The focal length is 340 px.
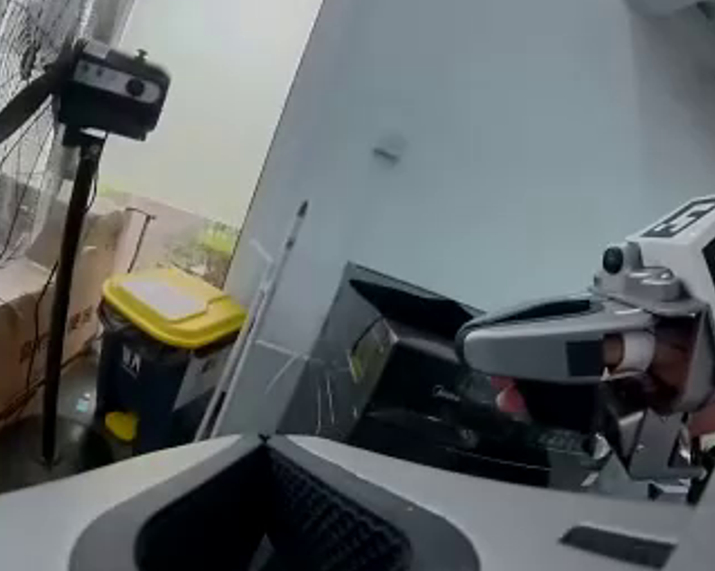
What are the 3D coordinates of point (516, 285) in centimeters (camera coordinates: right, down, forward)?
(63.9, 0.2, 137.1)

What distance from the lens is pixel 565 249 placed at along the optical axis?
4.524 feet

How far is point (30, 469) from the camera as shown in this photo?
597 millimetres

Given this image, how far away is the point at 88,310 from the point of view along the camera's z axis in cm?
101.5

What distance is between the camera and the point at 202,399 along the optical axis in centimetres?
102.7

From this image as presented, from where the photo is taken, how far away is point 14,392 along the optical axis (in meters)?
0.684

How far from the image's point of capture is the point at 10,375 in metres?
0.646

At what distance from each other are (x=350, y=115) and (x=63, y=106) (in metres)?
0.876

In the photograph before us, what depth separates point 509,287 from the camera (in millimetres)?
1367

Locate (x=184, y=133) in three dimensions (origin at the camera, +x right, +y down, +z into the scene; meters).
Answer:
(-0.715, -0.667, 1.252)

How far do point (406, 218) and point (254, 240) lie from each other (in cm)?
53.8

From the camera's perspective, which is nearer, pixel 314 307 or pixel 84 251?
pixel 84 251

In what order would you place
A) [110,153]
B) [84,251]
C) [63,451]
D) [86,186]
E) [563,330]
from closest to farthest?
[563,330] < [86,186] < [63,451] < [84,251] < [110,153]

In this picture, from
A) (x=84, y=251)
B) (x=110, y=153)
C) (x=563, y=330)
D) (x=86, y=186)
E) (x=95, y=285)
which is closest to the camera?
(x=563, y=330)

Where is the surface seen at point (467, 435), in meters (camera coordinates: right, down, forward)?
(0.184, 0.240, 0.540)

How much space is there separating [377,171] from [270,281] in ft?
1.976

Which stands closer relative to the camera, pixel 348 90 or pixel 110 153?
pixel 348 90

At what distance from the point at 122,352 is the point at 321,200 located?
815 millimetres

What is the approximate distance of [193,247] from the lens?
1.323 meters

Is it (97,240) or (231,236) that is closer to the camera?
(97,240)

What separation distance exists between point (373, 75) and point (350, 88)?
0.092 meters

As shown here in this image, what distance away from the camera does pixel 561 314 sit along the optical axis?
22.6cm

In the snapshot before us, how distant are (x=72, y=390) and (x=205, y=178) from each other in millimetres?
1031
